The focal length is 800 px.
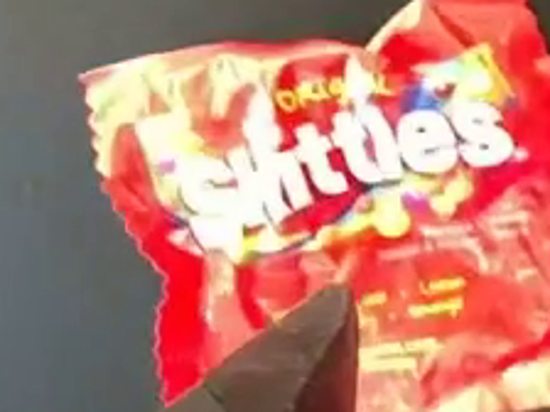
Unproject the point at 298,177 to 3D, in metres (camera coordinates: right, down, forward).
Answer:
(0.004, -0.004, 0.126)

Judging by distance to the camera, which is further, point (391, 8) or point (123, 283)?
point (123, 283)

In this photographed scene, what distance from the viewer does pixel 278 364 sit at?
0.261 ft

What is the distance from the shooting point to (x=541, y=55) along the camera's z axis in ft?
0.397

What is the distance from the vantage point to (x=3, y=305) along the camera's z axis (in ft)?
0.521

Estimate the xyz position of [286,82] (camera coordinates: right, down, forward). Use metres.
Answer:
(0.002, -0.019, 0.125)

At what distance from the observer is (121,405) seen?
16.0cm

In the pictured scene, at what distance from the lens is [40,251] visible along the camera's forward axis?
0.154m

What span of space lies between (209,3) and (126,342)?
0.065 m

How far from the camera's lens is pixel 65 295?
0.155 m

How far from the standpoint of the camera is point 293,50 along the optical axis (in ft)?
0.412

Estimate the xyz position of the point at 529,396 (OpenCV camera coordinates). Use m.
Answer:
(0.042, 0.032, 0.129)

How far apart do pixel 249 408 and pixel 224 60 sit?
2.74 inches

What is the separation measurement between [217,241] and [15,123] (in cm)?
4.4

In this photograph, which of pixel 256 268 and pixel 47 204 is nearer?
pixel 256 268

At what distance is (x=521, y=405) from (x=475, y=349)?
1.3cm

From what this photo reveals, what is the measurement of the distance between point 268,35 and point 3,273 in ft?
0.222

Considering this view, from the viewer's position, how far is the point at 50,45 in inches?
5.59

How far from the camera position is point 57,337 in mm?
158
